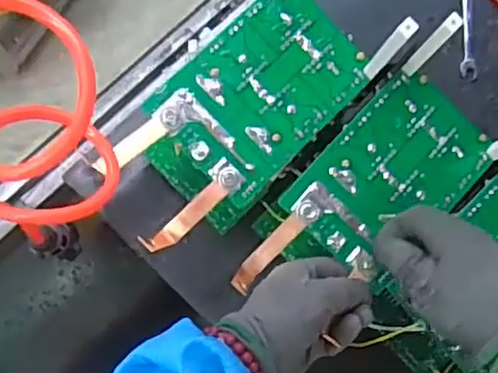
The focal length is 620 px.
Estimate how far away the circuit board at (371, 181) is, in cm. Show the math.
Endpoints: (454, 105), (321, 246)
Actual span: about 15.9 cm
Span in the image = sqrt((454 - 321)^2 + (246 - 105)^2) = 194 px
Distance from the camera = focal length * actual span / span in the image = 620 * 15.9 / 194 = 50.8 cm
